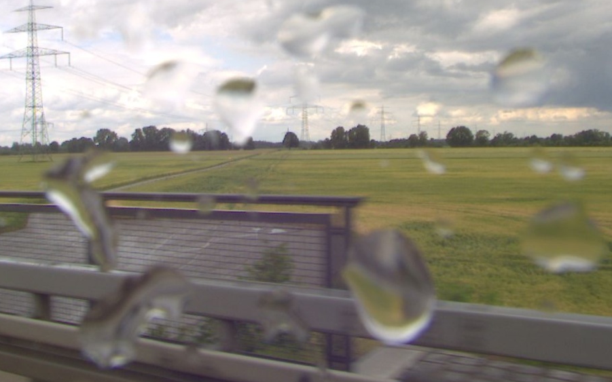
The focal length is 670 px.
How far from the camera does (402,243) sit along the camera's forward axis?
35341 mm

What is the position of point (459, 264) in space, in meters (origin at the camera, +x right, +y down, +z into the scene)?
(6.30, 2.95, 28.63)

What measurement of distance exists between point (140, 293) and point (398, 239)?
14768 mm

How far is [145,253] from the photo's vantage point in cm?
465

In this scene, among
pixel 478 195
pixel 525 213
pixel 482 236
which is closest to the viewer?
pixel 482 236

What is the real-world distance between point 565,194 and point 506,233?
103 ft

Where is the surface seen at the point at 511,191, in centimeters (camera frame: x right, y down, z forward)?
(2160, -3, 7305)

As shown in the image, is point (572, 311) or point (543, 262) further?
point (543, 262)

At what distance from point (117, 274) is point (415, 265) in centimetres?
2496

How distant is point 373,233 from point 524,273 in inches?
540

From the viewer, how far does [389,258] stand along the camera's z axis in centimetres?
3066

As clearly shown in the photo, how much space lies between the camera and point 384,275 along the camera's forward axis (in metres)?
26.7

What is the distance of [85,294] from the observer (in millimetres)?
28902

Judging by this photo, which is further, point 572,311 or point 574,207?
point 574,207

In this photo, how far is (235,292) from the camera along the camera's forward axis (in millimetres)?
28562

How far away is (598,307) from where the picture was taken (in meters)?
21.4

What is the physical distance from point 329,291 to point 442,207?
34720 millimetres

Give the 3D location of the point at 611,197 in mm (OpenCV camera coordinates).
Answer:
(27912, 482, 64254)

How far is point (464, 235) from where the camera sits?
127 feet

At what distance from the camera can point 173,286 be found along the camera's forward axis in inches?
1186

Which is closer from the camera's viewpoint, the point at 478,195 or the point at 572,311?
the point at 572,311

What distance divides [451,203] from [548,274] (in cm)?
3196

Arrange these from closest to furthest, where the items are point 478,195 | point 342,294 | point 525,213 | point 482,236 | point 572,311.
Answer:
1. point 572,311
2. point 342,294
3. point 482,236
4. point 525,213
5. point 478,195
